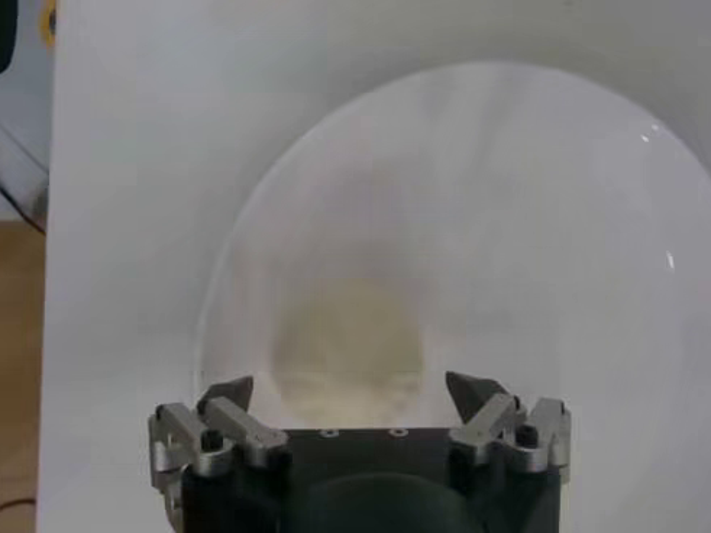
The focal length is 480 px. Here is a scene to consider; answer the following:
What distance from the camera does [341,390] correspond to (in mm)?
255

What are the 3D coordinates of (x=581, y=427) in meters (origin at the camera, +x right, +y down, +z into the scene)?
(0.133, 0.095, 0.284)

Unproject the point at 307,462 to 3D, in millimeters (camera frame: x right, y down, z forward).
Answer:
(-15, 62, 149)

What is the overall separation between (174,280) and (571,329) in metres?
0.224

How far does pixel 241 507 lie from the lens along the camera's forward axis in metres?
0.129

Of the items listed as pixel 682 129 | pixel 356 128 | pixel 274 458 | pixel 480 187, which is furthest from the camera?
pixel 682 129

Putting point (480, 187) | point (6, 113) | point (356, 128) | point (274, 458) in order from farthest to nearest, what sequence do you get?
point (6, 113), point (480, 187), point (356, 128), point (274, 458)

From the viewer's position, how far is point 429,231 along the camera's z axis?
260 millimetres

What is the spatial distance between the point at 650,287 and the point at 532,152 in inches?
4.19

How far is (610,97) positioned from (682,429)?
0.640ft

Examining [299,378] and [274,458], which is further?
[299,378]

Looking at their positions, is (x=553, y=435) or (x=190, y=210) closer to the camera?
(x=553, y=435)

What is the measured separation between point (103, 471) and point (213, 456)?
14.7 centimetres

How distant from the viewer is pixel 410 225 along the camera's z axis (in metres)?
0.257

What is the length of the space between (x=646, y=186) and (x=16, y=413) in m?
1.159

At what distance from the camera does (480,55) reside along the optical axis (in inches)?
10.57

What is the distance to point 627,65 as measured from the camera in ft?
0.932

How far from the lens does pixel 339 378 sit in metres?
0.255

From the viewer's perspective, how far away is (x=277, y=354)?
0.243 meters

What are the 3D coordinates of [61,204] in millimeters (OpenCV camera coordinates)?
(-149, -31, 234)

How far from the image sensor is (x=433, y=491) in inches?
5.18

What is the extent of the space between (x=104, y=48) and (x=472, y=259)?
0.723 ft
